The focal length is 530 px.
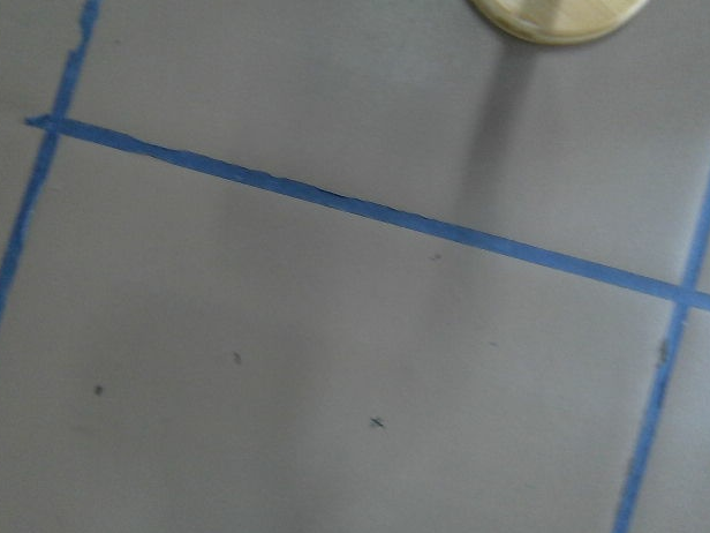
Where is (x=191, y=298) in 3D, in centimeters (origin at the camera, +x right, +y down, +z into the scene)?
(-9.8, 1.9, 32.0)

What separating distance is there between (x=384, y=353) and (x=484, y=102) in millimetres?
168

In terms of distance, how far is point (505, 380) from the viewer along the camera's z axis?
331 mm

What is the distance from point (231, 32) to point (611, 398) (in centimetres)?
32.6

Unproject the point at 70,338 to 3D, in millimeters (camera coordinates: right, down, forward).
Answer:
(-169, 43, 316)

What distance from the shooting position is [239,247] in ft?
1.057

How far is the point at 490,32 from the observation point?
1.093 ft

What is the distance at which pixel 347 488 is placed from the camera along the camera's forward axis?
324 millimetres

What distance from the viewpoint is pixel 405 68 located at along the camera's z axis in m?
0.330

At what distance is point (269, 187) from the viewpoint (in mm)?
323

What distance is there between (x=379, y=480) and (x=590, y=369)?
0.148 meters

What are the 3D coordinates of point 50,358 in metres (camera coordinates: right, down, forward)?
(-0.181, 0.054, 0.315)

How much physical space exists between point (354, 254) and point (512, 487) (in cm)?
17.4

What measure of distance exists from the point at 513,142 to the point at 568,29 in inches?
3.04

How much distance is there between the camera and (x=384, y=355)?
326 mm

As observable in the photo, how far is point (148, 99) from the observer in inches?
12.61

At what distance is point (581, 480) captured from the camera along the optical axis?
333mm

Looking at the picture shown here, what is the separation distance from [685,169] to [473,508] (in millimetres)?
252
